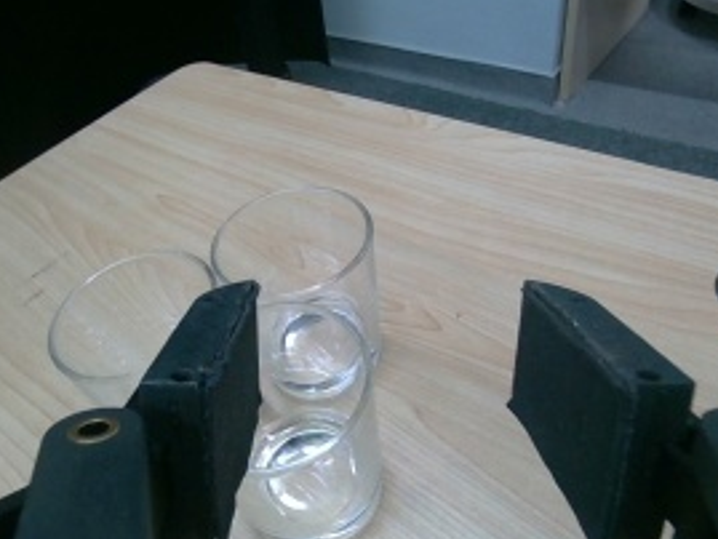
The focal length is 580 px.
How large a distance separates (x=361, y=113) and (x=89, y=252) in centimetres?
24.3

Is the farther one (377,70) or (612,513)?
(377,70)

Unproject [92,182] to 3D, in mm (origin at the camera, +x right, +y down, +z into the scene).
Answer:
(-222, -72, 475)

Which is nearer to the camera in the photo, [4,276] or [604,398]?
[604,398]

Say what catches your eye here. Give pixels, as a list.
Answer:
- tall glass [297, 254]

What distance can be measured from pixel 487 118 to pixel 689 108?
1.561ft

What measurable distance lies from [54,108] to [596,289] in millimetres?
1118

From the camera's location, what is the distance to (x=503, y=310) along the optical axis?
32.0cm

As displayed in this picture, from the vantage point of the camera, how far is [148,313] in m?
0.261

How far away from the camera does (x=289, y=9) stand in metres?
1.518

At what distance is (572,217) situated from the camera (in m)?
0.365

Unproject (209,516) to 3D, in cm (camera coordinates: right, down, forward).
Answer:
(-1.9, 3.1, 7.2)

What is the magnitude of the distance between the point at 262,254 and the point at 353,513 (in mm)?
123

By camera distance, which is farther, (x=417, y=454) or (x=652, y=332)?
(x=652, y=332)

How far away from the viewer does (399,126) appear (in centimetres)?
46.7

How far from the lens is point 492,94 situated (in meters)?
1.600

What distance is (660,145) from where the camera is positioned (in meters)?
1.342

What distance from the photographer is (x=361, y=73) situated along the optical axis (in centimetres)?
177.9
